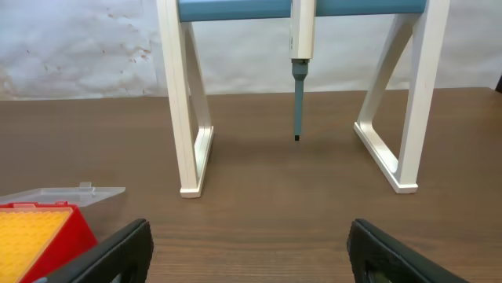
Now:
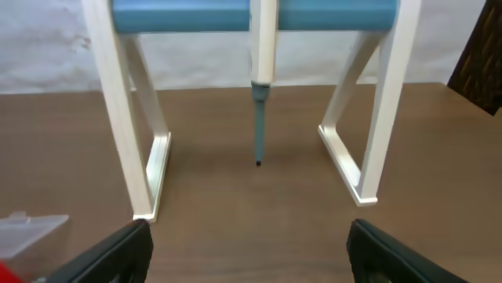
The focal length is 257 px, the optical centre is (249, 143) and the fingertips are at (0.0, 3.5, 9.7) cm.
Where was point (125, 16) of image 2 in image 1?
[188, 7]
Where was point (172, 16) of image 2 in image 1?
[227, 7]
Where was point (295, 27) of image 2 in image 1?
[333, 12]
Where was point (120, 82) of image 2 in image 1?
[181, 67]
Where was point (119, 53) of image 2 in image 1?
[181, 40]
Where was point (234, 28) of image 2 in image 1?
[278, 15]
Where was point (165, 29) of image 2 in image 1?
[221, 18]
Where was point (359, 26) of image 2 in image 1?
[395, 9]
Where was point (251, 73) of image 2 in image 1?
[291, 52]
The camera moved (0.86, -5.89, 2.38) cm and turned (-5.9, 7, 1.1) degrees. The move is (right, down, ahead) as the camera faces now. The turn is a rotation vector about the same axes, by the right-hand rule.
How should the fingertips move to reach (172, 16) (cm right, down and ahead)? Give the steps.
In image 1: (227, 7)
Lens distortion: small
Without the rotation = (227, 7) rotated by (5.9, -7, -1.1) degrees = (189, -31)
Parallax in y = -31 − 16 = -47 px
Pixels from centre = -31 − 143 = -174 px
Depth = (focal length × move down − pixels from centre × move ahead) ÷ parallax = (257 × (-5.89) − (-174) × 2.38) ÷ (-47) = (-1513.73 − (-414.12)) ÷ (-47) = -1099.61 ÷ (-47) = 23.4 cm
Right of the camera = (x − centre x) × depth ÷ focal length = (172 − 249) × 23.4 ÷ 257 = -7.0 cm
Down from the camera = (y − centre y) × depth ÷ focal length = (16 − 143) × 23.4 ÷ 257 = -11.6 cm
Offset = (right, down, depth) − fingertips = (-7.0, -11.6, 23.4) − (0.0, 3.5, 9.7) = (-7.0, -15.1, 13.7) cm
Would closing now pinch that exact spot? no
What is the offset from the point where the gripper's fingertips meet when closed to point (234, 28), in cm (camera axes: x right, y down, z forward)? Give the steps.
In image 1: (278, 15)
Lens distortion: small
Without the rotation = (278, 15) rotated by (5.9, -7, -1.1) degrees = (244, -19)
Parallax in y = -19 − 28 = -47 px
Pixels from centre = -19 − 143 = -162 px
Depth = (focal length × move down − pixels from centre × move ahead) ÷ parallax = (257 × (-5.89) − (-162) × 2.38) ÷ (-47) = (-1513.73 − (-385.56)) ÷ (-47) = -1128.17 ÷ (-47) = 24.0 cm
Right of the camera = (x − centre x) × depth ÷ focal length = (234 − 249) × 24.0 ÷ 257 = -1.4 cm
Down from the camera = (y − centre y) × depth ÷ focal length = (28 − 143) × 24.0 ÷ 257 = -10.7 cm
Offset = (right, down, depth) − fingertips = (-1.4, -10.7, 24.0) − (0.0, 3.5, 9.7) = (-1.4, -14.2, 14.3) cm
Would closing now pinch that exact spot? no
